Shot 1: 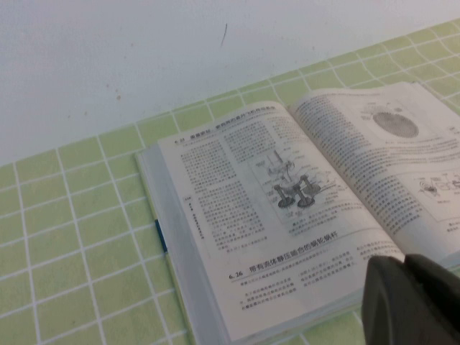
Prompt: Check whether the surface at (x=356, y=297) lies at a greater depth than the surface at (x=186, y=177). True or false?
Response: false

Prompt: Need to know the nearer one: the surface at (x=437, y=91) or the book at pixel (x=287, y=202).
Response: book at pixel (x=287, y=202)

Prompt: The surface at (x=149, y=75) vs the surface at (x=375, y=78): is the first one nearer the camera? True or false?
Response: true

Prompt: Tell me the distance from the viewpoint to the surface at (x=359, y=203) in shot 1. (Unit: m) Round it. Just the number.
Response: 0.42

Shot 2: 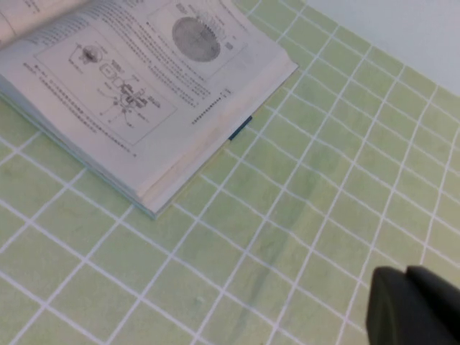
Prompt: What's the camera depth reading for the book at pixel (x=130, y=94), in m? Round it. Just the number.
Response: 0.39

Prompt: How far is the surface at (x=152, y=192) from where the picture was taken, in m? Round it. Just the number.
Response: 0.36

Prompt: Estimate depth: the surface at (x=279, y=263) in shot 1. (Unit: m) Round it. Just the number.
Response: 0.37

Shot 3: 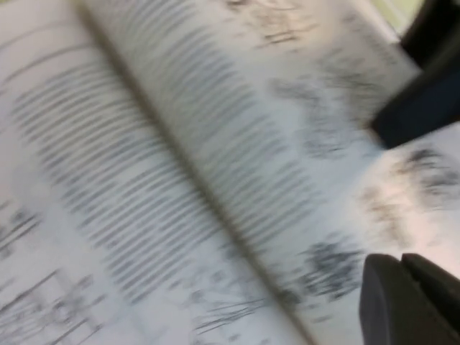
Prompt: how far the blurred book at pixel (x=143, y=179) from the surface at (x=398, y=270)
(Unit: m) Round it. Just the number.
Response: 0.17

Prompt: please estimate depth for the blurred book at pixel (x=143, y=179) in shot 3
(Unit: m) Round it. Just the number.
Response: 0.25

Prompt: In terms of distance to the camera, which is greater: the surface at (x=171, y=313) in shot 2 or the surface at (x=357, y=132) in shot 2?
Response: surface at (x=357, y=132) in shot 2

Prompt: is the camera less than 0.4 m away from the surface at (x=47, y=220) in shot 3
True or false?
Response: true

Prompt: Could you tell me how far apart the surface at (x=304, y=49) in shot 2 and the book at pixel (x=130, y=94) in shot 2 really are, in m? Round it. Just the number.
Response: 0.24

